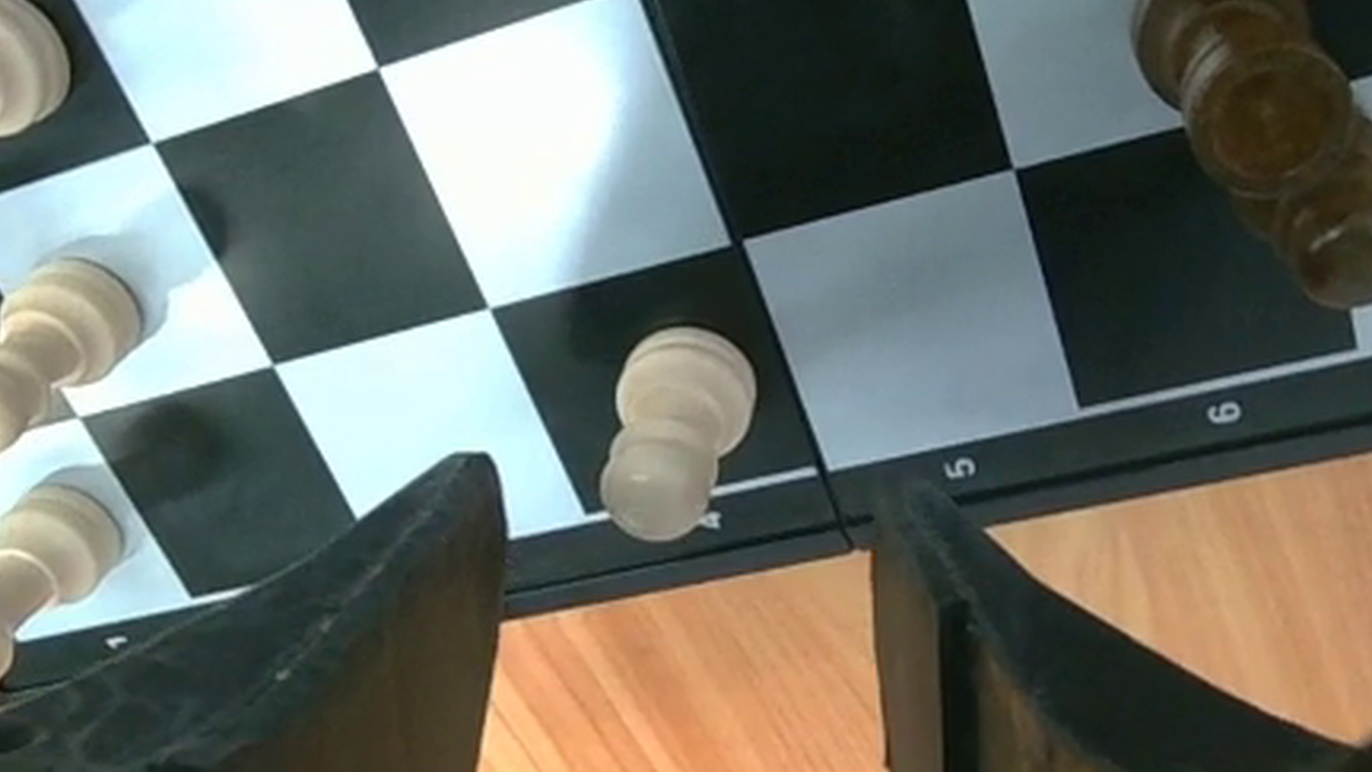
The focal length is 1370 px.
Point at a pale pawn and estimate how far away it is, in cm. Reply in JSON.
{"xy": [674, 424], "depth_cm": 15.7}
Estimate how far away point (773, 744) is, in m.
0.216
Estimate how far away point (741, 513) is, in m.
0.176
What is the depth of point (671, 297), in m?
0.163
